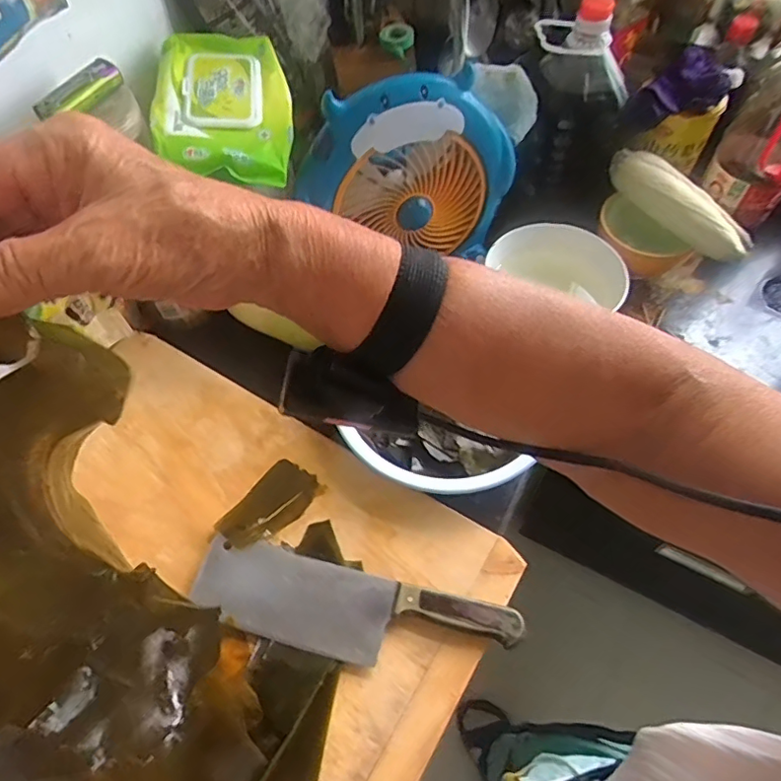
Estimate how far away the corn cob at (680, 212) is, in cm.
65.8
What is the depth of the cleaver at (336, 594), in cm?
48.3
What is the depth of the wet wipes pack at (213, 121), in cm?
56.2
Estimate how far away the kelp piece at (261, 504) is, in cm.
54.4
